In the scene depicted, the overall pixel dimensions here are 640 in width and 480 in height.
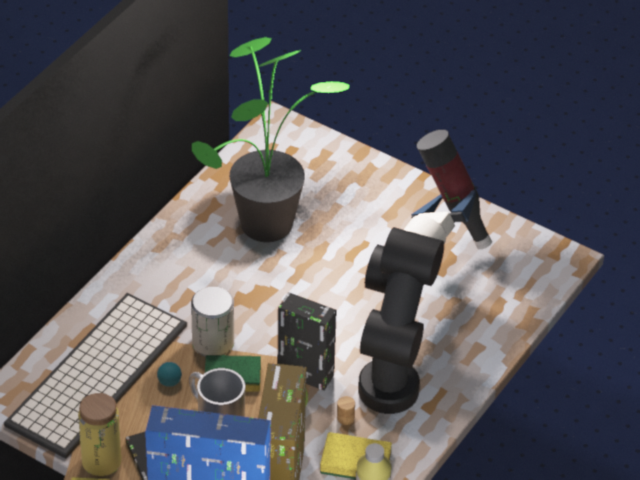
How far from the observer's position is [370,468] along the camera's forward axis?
3806 millimetres

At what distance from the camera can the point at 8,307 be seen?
4.238 metres

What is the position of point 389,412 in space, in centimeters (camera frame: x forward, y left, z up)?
(401.5, -11.8, -29.3)

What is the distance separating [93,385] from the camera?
4.033 metres

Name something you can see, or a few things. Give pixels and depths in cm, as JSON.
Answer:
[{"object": "can", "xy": [212, 321], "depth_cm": 402.9}, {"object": "cylinder", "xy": [345, 410], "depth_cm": 397.7}]

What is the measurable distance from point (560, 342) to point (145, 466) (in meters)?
1.476

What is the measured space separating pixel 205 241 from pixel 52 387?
1.457 feet

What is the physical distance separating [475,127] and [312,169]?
1.239 meters

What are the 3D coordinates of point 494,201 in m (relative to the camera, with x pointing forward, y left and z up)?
(5.435, -0.402, 0.089)

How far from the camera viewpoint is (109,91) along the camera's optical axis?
422.6 centimetres

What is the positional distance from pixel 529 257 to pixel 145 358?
28.91 inches

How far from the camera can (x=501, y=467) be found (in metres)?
4.890

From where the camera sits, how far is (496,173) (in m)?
5.500

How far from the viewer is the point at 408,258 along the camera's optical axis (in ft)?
12.803

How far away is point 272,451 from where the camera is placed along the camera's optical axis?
373.2 centimetres

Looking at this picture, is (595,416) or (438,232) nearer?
(438,232)

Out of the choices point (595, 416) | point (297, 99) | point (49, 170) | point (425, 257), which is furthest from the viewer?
point (297, 99)

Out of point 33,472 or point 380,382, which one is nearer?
point 380,382
